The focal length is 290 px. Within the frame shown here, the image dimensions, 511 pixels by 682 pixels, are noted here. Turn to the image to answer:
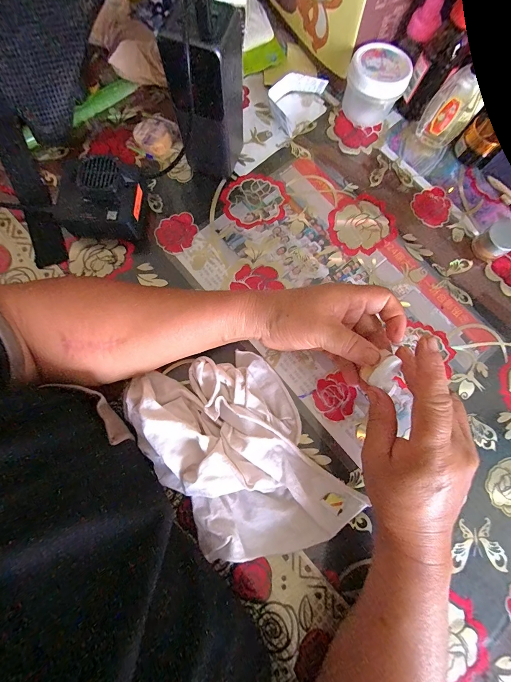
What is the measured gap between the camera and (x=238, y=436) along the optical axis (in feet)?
0.81

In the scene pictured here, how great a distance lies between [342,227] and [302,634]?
39.0 centimetres

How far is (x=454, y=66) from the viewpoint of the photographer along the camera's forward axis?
11.95 inches

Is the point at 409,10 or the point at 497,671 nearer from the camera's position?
the point at 497,671

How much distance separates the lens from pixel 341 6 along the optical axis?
11.78 inches

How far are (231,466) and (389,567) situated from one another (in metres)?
0.13

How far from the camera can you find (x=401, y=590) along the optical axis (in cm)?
19.6

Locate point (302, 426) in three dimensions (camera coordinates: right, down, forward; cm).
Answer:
(4.6, 8.4, 28.2)

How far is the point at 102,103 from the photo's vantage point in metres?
0.35

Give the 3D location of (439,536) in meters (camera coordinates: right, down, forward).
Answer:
(0.123, 0.131, 0.192)

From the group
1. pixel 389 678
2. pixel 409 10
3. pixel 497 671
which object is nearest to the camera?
pixel 389 678

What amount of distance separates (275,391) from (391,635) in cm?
19.0

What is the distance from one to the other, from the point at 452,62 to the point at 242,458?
45.2 cm

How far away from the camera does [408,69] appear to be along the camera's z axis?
30.7cm

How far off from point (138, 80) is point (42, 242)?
0.743 ft

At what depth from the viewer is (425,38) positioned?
313 mm

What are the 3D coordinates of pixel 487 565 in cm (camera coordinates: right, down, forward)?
(20.8, 20.1, 25.8)

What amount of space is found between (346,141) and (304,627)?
50.3cm

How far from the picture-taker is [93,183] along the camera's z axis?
286mm

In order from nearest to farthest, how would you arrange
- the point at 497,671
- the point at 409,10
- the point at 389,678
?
the point at 389,678 < the point at 497,671 < the point at 409,10

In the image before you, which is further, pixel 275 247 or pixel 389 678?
pixel 275 247

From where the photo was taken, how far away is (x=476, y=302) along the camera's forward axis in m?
0.31

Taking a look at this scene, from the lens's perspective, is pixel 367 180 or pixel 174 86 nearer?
pixel 174 86
